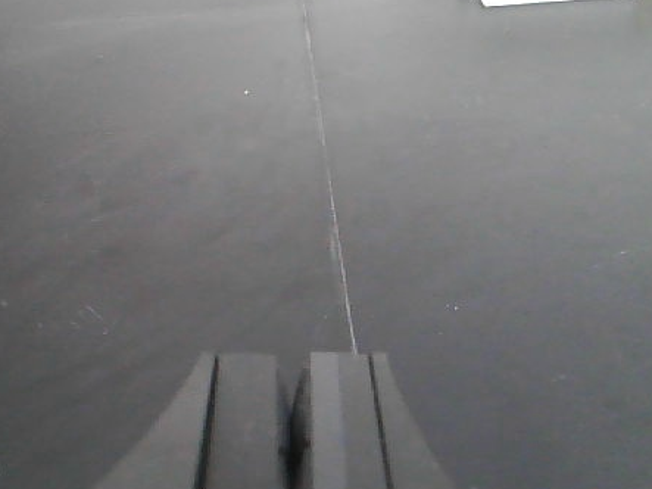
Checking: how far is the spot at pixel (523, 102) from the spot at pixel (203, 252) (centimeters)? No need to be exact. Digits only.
24
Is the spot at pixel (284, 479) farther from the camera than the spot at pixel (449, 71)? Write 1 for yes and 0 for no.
0
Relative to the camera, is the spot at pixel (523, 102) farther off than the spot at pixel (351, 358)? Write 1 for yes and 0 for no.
1
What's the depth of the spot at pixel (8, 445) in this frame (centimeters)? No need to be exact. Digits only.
27
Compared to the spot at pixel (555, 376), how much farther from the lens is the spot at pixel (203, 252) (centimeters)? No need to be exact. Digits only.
7
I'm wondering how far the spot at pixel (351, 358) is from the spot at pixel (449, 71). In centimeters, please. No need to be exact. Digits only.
44
